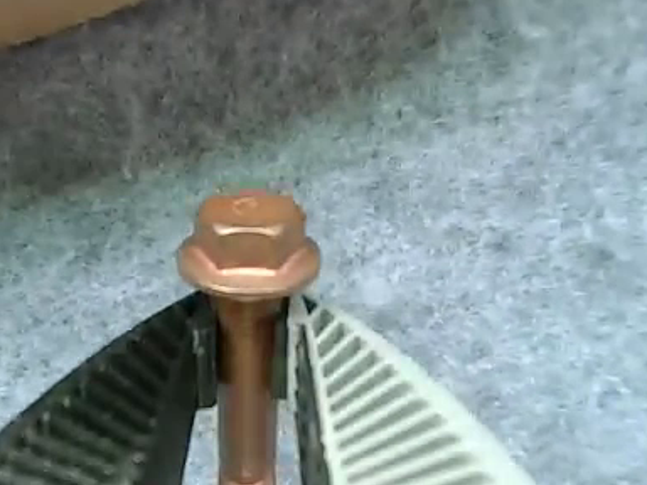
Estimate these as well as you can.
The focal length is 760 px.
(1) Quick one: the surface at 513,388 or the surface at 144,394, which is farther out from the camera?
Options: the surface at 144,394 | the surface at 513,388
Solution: the surface at 513,388
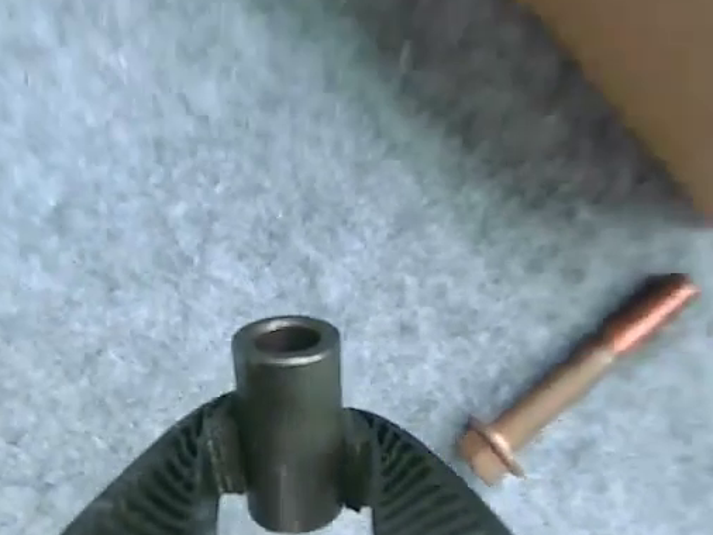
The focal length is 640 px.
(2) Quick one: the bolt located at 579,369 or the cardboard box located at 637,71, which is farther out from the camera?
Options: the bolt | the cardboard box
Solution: the bolt
